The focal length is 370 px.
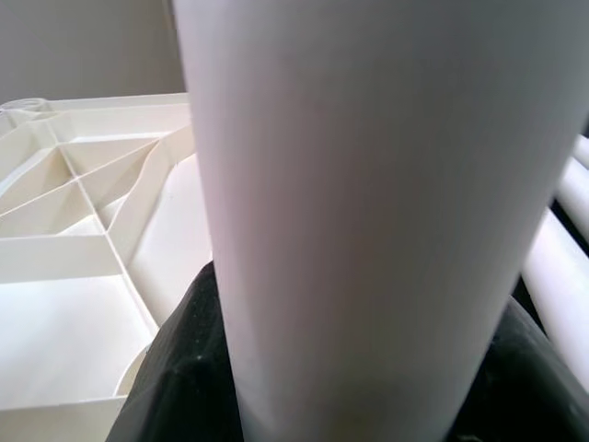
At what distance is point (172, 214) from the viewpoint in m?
0.25

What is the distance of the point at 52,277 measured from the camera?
0.689 feet

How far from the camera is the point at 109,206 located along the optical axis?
26.5cm

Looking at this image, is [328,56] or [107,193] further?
[107,193]

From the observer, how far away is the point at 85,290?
0.20 m

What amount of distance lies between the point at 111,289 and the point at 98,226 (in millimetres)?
61

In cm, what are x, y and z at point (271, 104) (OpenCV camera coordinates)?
(-0.3, -1.3, 4.3)

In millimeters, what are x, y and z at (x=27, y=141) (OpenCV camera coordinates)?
(-260, -72, 356)

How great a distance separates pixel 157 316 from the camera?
0.588ft

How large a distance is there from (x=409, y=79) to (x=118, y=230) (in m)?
0.22

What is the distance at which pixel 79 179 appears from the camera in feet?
0.91

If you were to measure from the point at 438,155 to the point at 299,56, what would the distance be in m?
0.02

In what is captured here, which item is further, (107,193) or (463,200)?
(107,193)

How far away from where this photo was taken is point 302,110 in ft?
0.14

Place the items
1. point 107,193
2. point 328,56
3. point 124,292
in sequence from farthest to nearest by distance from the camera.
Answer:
point 107,193, point 124,292, point 328,56

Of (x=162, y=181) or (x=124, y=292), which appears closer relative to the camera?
(x=124, y=292)

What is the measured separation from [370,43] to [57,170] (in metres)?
0.34

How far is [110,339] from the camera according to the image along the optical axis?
0.17m

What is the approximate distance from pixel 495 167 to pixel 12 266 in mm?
241

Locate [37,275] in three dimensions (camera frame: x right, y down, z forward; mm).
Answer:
(-145, 33, 205)

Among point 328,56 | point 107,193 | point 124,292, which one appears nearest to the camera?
point 328,56

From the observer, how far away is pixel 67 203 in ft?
0.84
